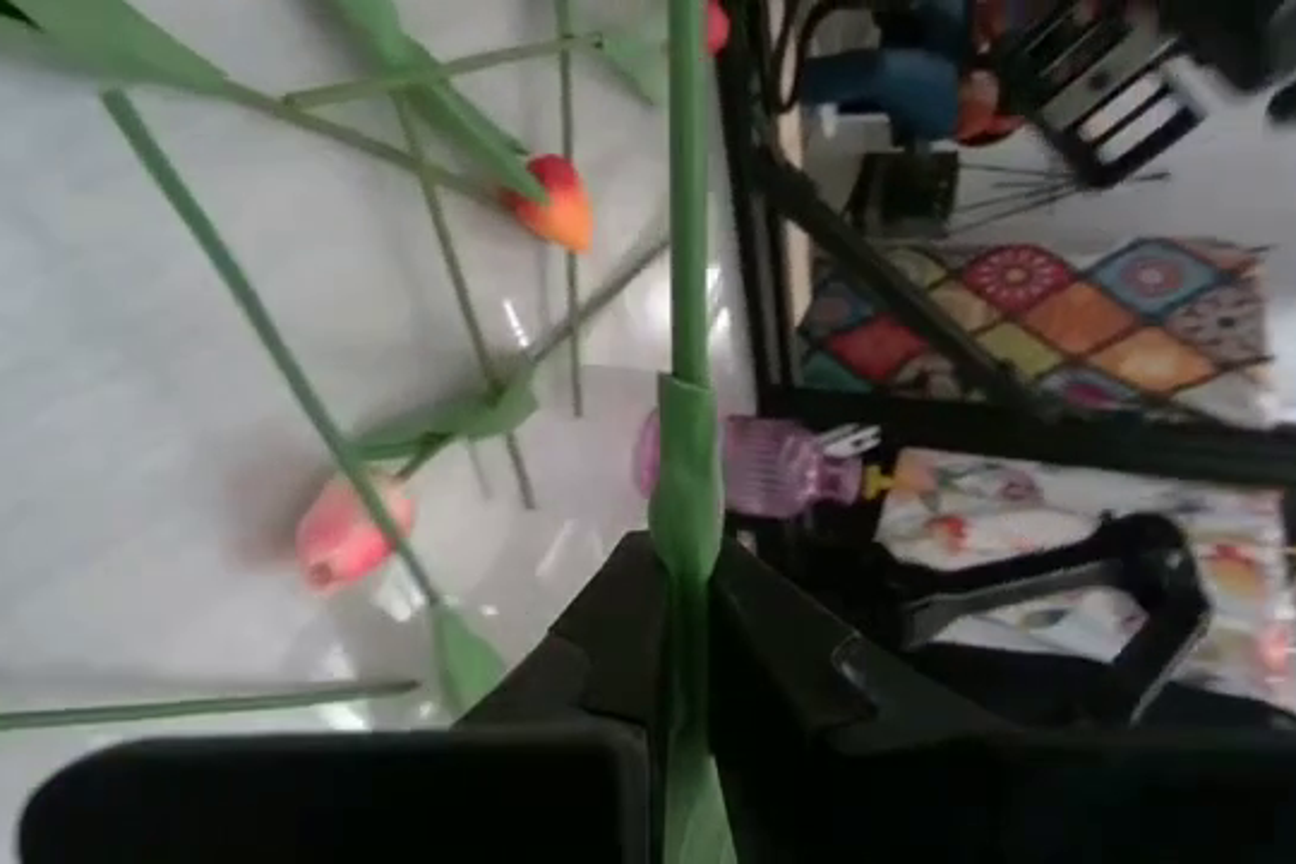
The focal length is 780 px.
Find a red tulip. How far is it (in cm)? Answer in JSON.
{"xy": [558, 219], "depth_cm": 33.2}
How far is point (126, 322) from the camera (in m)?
0.204
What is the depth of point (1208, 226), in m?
3.120
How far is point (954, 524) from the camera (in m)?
2.521
